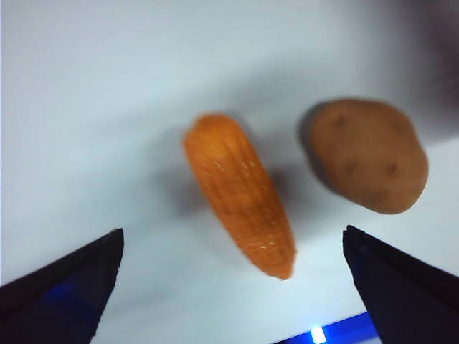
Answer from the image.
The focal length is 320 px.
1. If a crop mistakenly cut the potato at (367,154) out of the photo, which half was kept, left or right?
Left
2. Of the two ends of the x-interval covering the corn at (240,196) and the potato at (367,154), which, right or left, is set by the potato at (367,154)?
Right
